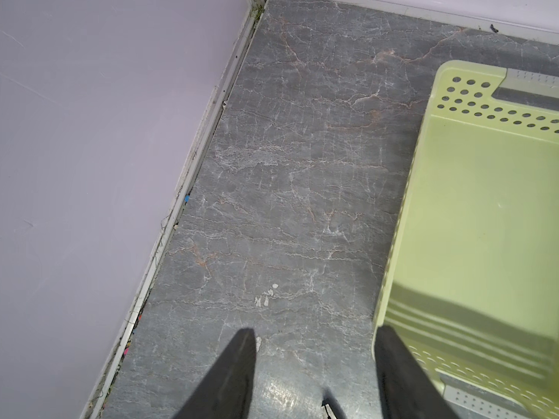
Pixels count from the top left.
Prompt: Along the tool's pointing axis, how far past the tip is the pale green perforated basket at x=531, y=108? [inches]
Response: 9.0 in.

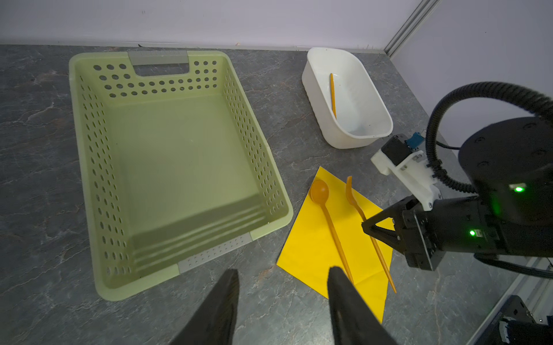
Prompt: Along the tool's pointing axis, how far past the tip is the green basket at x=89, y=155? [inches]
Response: 5.8 in.

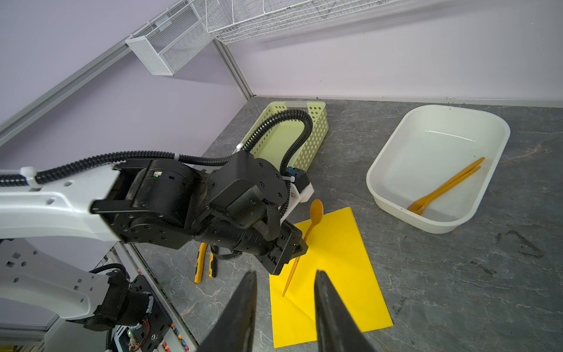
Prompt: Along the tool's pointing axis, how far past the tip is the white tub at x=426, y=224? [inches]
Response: 7.1 in.

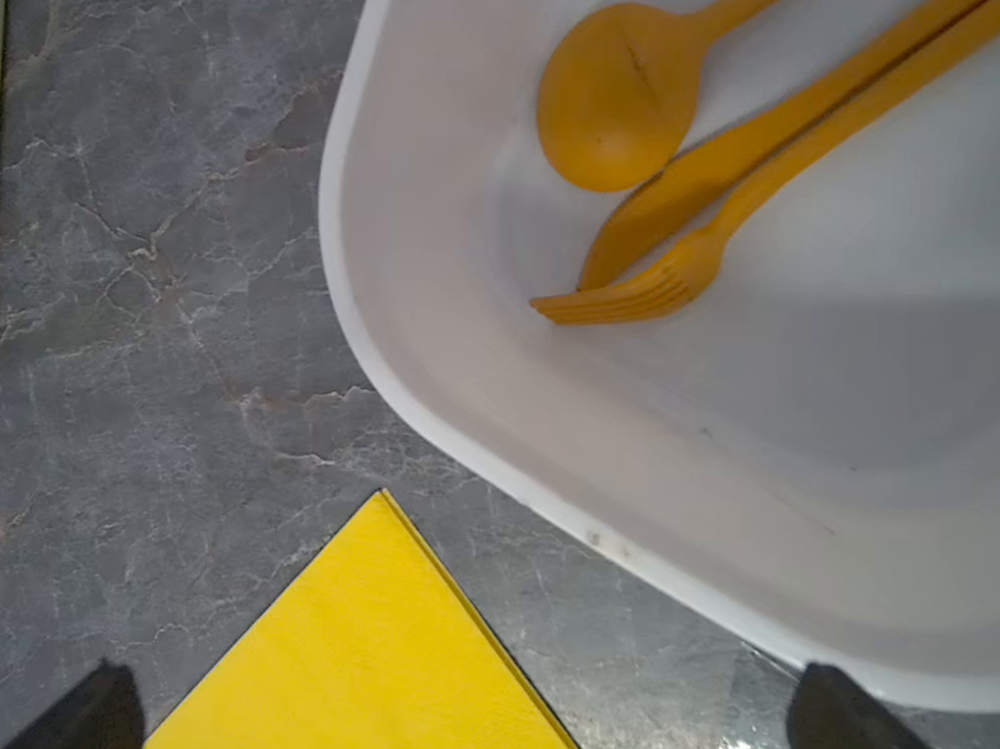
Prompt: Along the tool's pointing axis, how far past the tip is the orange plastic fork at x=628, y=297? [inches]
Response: 3.7 in.

